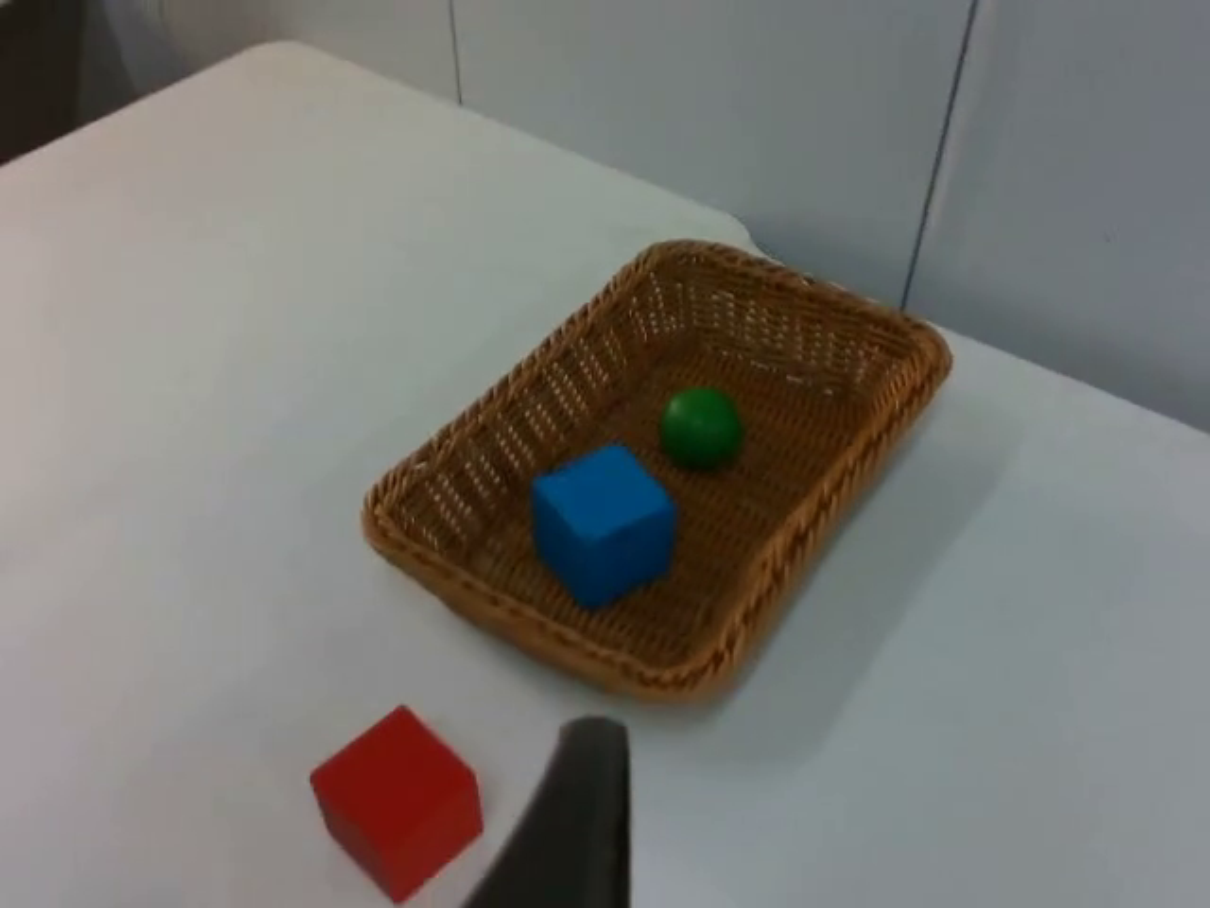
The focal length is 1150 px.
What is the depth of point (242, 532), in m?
0.62
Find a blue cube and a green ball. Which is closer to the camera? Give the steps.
Blue cube: pixel (602, 511), depth ≈ 53.4 cm
Green ball: pixel (700, 426), depth ≈ 60.3 cm
Depths: 53.4 < 60.3
Answer: blue cube
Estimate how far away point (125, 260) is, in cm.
79.1
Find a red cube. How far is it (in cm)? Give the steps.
Position in the image: (397, 795)
Edges: (350, 744), (451, 859)
Span in the image = √((451 - 350)² + (859 - 744)²) = 153 px
True span ≈ 6.4 cm
Depth = focal length × true span / span in the image = 1150 × 6.4 / 153 = 48.1 cm
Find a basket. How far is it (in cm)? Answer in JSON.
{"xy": [829, 373], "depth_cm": 67.0}
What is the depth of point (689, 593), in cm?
57.0
